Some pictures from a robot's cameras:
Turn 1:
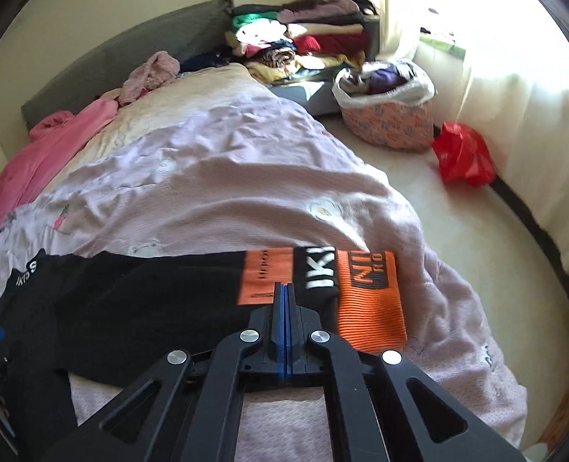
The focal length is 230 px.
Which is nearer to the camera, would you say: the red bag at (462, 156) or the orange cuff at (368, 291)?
The orange cuff is closest.
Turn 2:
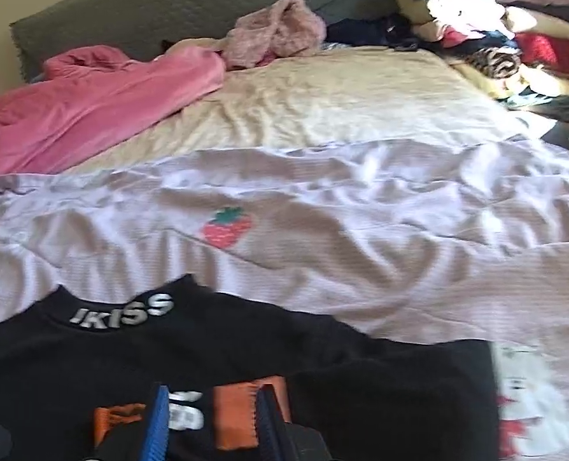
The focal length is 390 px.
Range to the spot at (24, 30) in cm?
170 cm.
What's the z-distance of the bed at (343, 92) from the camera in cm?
I'd estimate 89 cm.
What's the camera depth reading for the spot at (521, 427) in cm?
That's 19 cm.
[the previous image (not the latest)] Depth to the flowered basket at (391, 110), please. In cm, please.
Roughly 93 cm.
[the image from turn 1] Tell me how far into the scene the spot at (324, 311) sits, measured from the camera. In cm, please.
Around 14 cm.
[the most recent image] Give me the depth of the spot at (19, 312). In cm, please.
I'd estimate 34 cm.
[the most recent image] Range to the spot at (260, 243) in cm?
Its depth is about 37 cm.
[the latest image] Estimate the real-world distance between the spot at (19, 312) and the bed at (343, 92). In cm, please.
My estimate is 81 cm.
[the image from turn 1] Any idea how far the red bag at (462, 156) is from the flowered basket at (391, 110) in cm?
~41 cm
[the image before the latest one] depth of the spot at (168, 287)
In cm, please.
18 cm from the camera.
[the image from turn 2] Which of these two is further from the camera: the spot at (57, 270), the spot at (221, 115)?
Farther: the spot at (221, 115)
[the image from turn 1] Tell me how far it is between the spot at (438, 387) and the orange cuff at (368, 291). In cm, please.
Close to 10 cm.
